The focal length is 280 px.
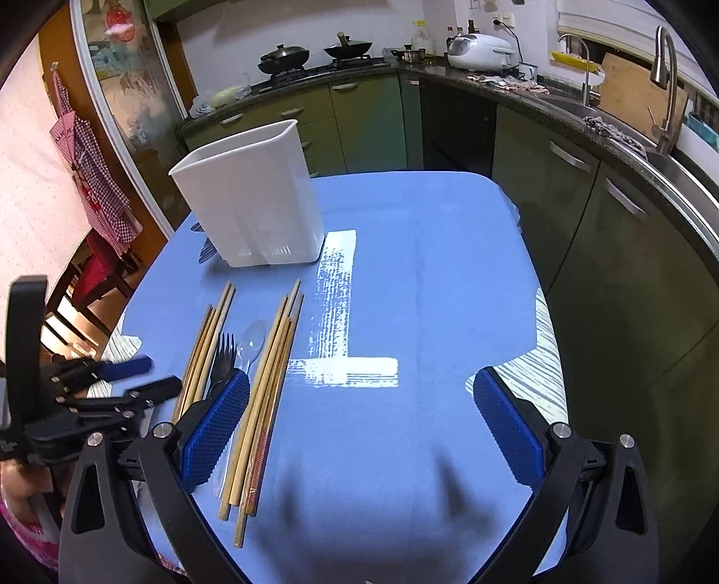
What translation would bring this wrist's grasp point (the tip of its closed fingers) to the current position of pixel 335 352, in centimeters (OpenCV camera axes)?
(-2.1, 1.5, 11.9)

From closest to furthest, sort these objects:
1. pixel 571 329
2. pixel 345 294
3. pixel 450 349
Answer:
pixel 450 349 → pixel 345 294 → pixel 571 329

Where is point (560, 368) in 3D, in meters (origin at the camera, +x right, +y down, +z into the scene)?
(0.185, 0.065, 0.197)

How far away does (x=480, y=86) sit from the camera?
2.046ft

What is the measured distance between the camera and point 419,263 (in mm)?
299

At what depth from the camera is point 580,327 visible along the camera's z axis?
1.869 ft

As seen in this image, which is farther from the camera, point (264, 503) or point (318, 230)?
point (318, 230)

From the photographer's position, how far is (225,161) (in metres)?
0.214

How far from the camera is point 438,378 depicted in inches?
8.52

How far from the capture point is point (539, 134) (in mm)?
506

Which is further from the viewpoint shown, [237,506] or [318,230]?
[318,230]

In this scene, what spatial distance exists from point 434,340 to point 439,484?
12.5 cm

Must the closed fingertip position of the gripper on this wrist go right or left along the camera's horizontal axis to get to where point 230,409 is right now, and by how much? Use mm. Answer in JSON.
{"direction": "left", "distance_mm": 50}

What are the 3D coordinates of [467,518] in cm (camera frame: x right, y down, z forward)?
(8.0, 16.1, 14.1)

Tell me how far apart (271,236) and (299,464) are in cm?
23.2

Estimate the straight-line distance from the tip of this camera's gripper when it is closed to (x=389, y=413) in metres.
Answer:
0.098

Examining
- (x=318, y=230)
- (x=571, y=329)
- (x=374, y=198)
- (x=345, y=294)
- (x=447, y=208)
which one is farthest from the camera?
(x=571, y=329)

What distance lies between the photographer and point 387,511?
15.7 cm

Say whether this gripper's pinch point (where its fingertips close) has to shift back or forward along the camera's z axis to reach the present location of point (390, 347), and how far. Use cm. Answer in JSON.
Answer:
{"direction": "forward", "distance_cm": 11.3}

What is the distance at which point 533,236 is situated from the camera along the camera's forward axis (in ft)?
2.298

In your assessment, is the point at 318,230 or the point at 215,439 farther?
the point at 318,230

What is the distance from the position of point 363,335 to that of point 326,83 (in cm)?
149.6

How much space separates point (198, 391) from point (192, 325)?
97mm

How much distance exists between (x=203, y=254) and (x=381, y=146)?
1499 millimetres

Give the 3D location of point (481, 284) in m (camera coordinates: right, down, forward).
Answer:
(0.129, -0.013, 0.268)

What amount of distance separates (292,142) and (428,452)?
0.286m

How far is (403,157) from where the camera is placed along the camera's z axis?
163.0cm
